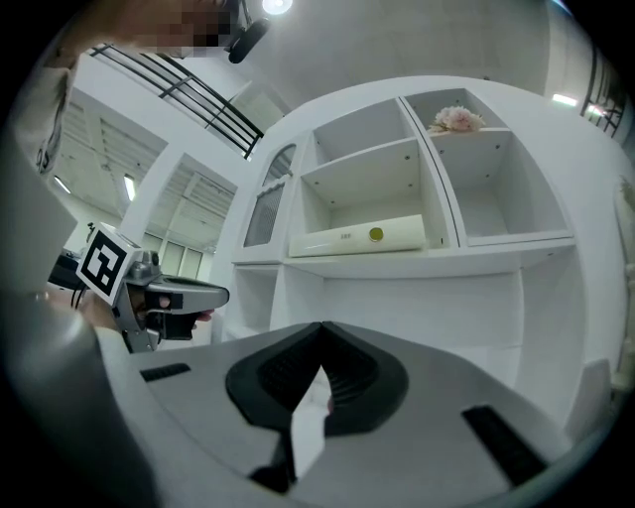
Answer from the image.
Q1. Which sits in front relative to the camera, pixel (336, 125) or pixel (292, 216)?
A1. pixel (292, 216)

Q2. Which sits in front relative to the camera, pixel (252, 159) or pixel (368, 117)?
A2. pixel (368, 117)

Q3. Which sits in front relative to the camera, pixel (343, 168) or pixel (389, 251)?
A3. pixel (389, 251)

Q4. Quick sanity check: pixel (270, 304) more than 13 inches out from the camera?
A4. yes

Q5. Give me the direct distance from pixel (252, 159) to pixel (292, 216). [inches]
A5. around 80.0 inches

